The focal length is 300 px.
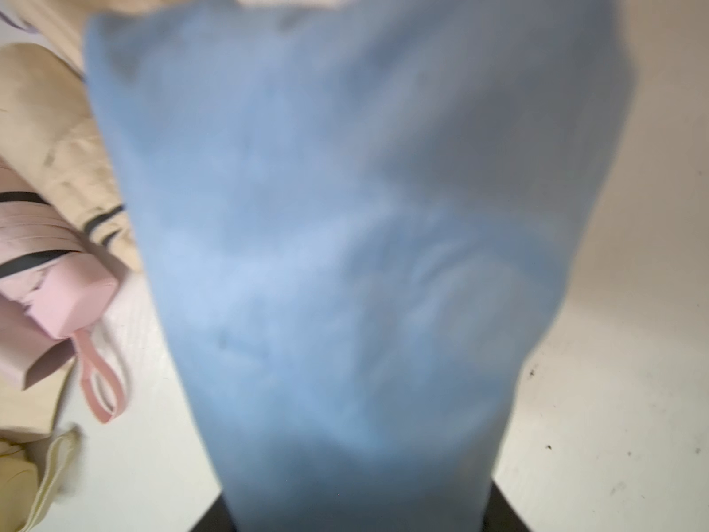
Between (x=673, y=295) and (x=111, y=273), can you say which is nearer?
(x=673, y=295)

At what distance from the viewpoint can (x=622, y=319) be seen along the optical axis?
0.159m

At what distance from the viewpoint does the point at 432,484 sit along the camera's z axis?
0.217 feet

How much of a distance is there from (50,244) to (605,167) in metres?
0.320

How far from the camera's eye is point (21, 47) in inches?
6.19

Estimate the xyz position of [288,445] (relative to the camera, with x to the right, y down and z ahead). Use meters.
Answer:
(-0.018, 0.045, 0.082)

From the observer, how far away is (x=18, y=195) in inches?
7.12

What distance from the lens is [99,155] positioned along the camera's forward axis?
0.162 metres

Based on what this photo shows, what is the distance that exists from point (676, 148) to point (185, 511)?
0.364 m

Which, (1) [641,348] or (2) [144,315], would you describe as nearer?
(1) [641,348]

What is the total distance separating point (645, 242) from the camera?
0.503 feet

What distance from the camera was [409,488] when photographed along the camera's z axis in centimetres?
6.9

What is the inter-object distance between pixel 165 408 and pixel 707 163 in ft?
1.127

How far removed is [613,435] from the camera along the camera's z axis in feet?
0.547

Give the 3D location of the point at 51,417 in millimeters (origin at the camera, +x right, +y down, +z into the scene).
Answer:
(-219, 102, 222)

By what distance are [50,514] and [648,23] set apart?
48.1 centimetres

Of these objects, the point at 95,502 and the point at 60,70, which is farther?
the point at 95,502
